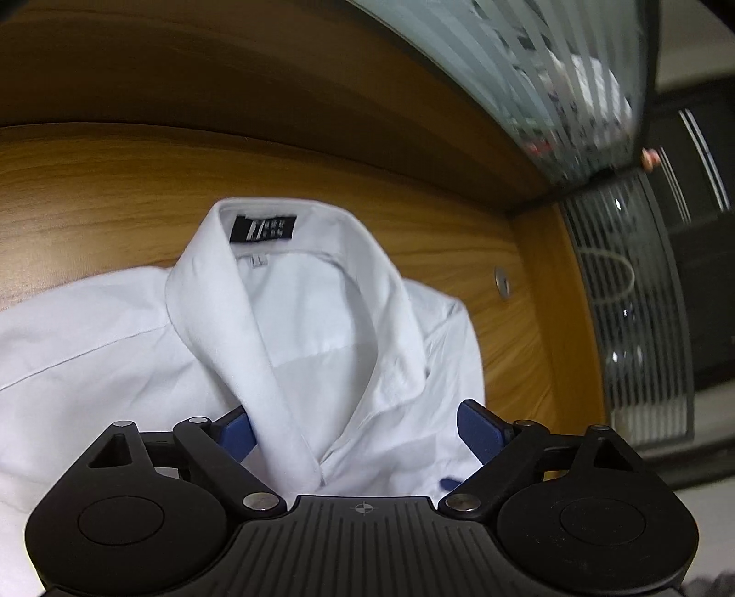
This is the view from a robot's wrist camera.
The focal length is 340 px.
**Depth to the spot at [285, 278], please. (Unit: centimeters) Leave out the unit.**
22

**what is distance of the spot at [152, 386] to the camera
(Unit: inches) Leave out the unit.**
5

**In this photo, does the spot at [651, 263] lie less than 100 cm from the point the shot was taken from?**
yes

